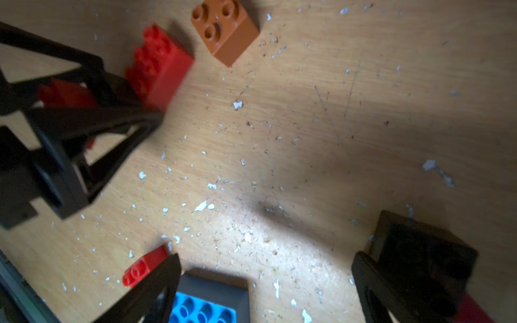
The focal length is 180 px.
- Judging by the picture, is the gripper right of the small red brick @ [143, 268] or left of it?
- Right
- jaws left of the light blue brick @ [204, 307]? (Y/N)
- N
